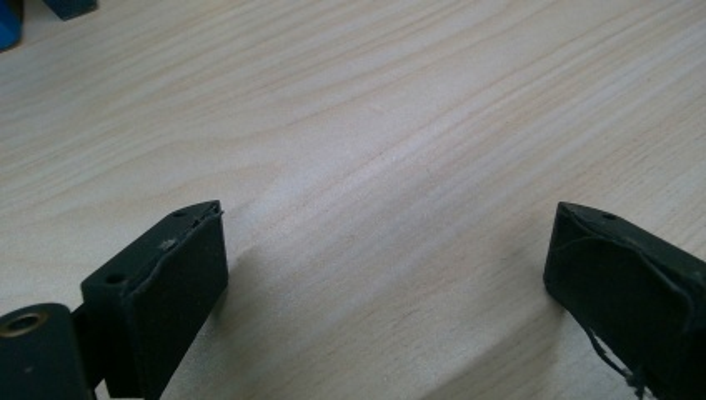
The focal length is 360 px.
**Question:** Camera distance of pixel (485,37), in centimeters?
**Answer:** 13.9 cm

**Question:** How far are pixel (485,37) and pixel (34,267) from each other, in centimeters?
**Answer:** 16.8 cm

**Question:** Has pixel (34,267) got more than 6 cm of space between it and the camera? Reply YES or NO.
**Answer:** YES

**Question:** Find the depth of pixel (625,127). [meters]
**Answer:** 0.118 m

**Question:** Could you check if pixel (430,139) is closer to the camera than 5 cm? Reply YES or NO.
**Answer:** NO

